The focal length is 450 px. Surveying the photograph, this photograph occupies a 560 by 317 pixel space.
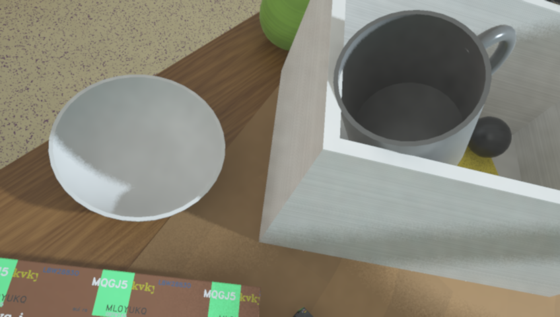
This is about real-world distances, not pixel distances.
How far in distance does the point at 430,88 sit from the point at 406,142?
0.12 meters

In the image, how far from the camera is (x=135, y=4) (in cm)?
146.9

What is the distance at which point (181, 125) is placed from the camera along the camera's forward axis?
41.5 centimetres

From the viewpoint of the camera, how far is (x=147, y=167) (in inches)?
15.62

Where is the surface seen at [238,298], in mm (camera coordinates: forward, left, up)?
(327, 30, -103)

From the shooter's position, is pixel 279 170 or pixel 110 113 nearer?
pixel 279 170

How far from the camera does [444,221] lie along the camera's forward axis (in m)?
0.32

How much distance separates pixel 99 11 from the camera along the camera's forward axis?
141.8cm

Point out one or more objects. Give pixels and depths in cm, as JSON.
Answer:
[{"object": "bowl", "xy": [137, 147], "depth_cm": 40.3}, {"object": "mug", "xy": [418, 82], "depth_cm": 35.6}, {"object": "ball", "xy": [490, 137], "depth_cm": 43.9}]

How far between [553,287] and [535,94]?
0.20 m

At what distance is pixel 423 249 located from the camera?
1.209 ft

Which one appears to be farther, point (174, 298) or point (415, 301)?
point (415, 301)

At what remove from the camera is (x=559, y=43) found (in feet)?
1.34

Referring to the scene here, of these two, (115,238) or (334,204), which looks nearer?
(334,204)

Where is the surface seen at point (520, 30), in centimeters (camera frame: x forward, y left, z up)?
(40.2, -21.7, 11.5)

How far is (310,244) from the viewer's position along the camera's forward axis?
15.23 inches

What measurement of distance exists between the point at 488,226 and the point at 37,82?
127.0 centimetres

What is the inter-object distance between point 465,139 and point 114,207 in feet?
0.88
